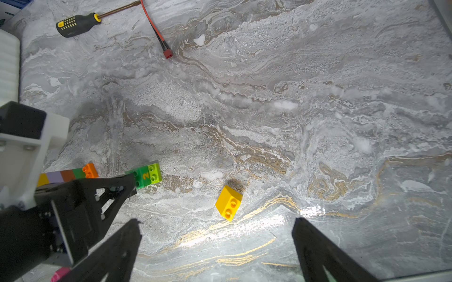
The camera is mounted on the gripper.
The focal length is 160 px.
Question: you're the gripper. is the yellow brick seen at [228, 202] less than 220 millimetres from your fingertips?
Answer: Yes

